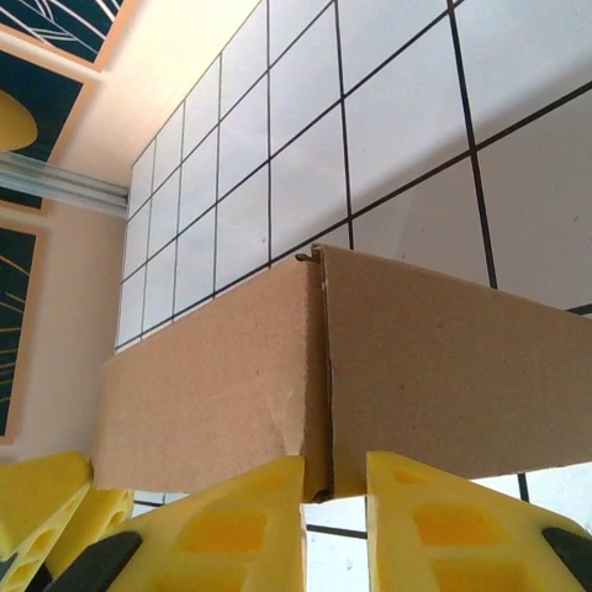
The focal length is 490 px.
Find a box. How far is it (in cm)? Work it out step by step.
Location: (343, 354)
Opposite edges: (335, 248), (364, 461)
Size in pixels = √((364 − 335)² + (461 − 248)²) = 215 px
Actual size ≈ 4.4 cm
Distance = focal length × actual size ÷ size in pixels = 490 × 4.4 ÷ 215 = 10.0 cm
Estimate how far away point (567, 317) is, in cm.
16.7
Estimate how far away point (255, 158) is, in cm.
45.9
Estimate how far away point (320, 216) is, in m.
0.365
